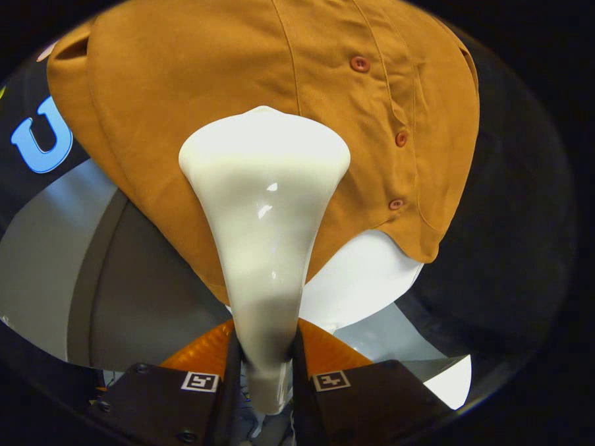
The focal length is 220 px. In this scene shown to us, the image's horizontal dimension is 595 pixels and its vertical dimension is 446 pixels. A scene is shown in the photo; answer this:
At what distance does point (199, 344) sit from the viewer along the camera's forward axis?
89mm

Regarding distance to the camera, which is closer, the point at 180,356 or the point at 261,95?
the point at 180,356

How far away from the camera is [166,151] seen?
112 mm

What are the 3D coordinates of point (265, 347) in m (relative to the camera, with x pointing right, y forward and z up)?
(-0.015, 0.095, -0.075)

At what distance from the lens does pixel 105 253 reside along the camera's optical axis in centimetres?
10.2

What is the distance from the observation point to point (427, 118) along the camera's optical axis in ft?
0.525

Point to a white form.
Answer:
(362, 280)

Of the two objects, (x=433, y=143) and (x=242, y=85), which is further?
(x=433, y=143)

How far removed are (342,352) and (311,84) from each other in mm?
185

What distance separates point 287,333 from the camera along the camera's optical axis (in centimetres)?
10.1

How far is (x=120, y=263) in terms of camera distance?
114 mm

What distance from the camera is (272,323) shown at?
10.0 centimetres

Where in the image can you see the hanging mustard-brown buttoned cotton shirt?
(210, 70)

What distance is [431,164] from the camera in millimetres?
178

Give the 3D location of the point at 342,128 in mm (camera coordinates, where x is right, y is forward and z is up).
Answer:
(33, 133, 74)

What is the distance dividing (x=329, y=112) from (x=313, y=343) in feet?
0.531

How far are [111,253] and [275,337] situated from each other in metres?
0.129

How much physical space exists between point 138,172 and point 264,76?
113mm
